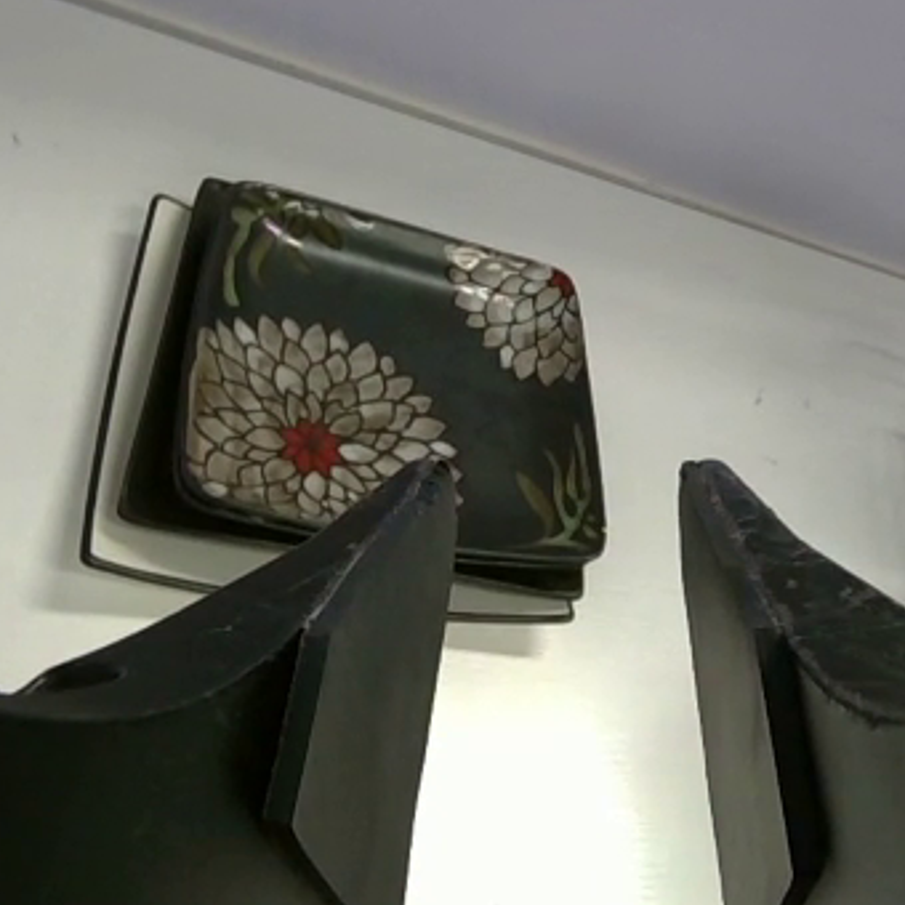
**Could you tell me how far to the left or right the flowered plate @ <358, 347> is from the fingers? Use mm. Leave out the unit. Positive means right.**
-110

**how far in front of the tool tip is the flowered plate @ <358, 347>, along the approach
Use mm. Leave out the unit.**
236

